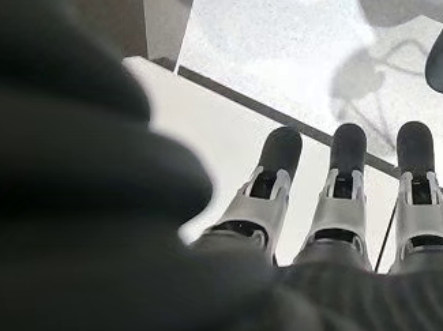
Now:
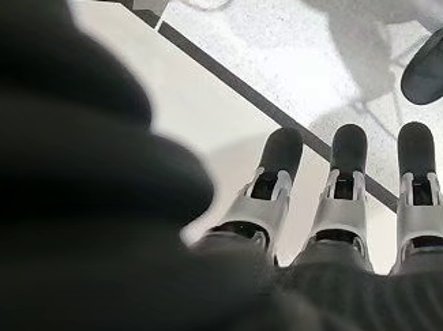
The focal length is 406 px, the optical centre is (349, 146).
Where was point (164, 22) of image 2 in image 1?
[181, 65]
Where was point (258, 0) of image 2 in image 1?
[267, 26]
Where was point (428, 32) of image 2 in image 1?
[441, 22]
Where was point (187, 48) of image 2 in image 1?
[208, 86]
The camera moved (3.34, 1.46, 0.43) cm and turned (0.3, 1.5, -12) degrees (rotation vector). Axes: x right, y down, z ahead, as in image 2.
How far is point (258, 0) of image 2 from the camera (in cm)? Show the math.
In image 1: (267, 26)
Lens distortion: small
Corrected for the turn = (267, 26) rotated by (-0.3, -1.5, 12) degrees = (283, 12)
Shift in x = 283 − 258 = 25 px
Pixels from centre = 283 − 349 = -66 px
Depth = (focal length × move right − pixels from centre × move ahead) / shift = (406 × 3.34 − (-66) × 0.43) / 25 = (1356.04 − (-28.38)) / 25 = 1384.42 / 25 = 55.4 cm
